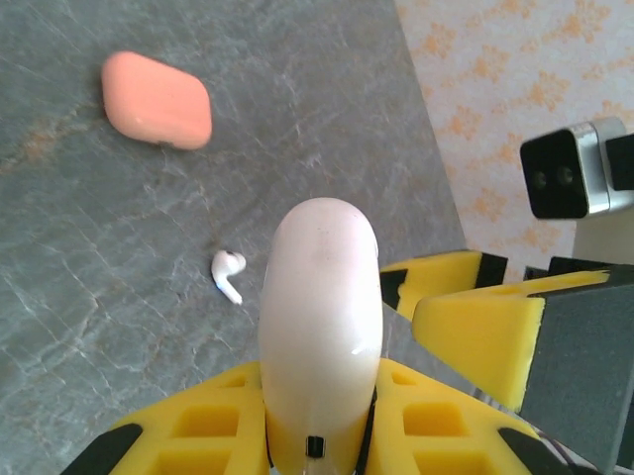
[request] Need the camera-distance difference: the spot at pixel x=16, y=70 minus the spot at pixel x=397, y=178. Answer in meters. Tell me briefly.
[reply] Roughly -0.296 metres.
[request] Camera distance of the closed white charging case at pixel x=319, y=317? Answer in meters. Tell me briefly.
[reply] It's about 0.062 metres away.
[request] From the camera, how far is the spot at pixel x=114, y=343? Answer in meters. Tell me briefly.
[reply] The spot at pixel x=114, y=343 sits about 0.179 metres away.
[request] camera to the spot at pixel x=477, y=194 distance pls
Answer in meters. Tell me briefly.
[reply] Maybe 0.660 metres.
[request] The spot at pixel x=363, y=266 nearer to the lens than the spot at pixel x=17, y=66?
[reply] Yep.
